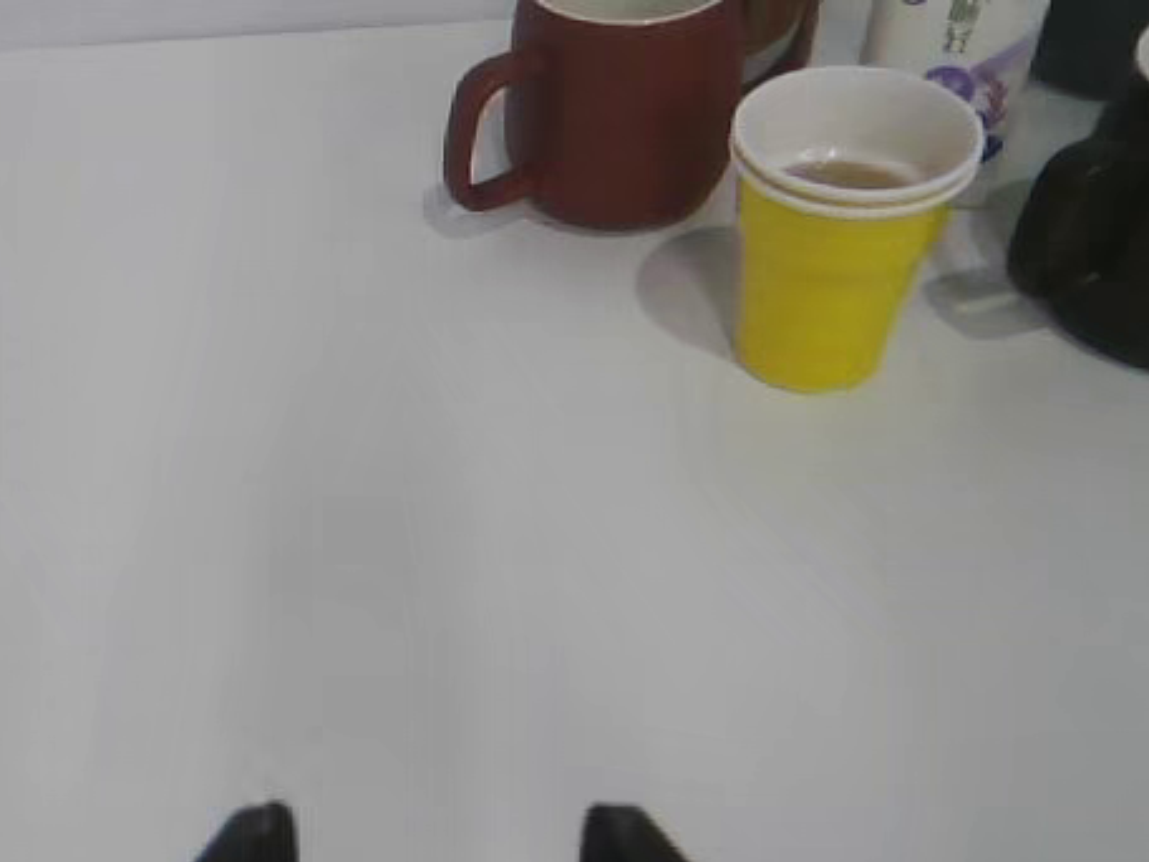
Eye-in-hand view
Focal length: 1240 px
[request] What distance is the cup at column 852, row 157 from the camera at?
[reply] 39.9 centimetres or so.
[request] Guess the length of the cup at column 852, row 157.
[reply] Estimated 9.6 centimetres.
